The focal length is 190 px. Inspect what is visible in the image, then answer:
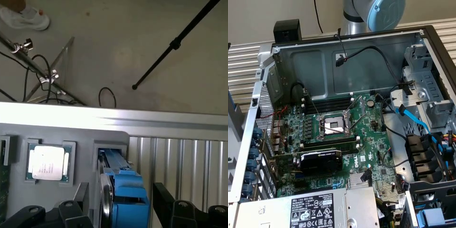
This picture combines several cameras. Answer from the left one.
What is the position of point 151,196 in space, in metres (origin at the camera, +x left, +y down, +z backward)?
(-0.053, 0.114, -0.260)

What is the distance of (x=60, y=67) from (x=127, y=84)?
40.6 cm

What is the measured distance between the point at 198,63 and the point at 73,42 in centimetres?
76.9

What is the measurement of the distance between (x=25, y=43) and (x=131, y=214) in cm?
45.1

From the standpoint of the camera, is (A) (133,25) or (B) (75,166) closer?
(B) (75,166)

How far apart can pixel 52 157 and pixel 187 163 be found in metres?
0.187

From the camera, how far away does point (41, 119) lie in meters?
0.250

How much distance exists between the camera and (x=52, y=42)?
1083 mm

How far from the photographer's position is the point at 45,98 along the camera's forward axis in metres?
0.948

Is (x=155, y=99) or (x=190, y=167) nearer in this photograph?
(x=190, y=167)

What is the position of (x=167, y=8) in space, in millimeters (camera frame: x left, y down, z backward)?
(-334, -661, -1180)

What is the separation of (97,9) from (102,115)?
1.077 m

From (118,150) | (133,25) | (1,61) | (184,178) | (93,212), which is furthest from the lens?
(133,25)

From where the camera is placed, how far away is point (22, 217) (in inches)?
3.48

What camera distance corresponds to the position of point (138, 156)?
263 mm

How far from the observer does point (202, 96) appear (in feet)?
3.782

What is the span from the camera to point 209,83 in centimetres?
116.3

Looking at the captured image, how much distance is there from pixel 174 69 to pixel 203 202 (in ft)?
3.265

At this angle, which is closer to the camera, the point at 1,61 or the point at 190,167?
the point at 190,167

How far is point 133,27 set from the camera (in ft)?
3.749

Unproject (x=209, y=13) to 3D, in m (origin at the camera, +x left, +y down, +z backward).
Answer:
(-0.605, -0.639, -1.207)

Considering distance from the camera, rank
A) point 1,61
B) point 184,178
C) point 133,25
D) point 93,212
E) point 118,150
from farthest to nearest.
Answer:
point 133,25
point 1,61
point 184,178
point 93,212
point 118,150

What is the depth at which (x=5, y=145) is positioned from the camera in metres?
0.222
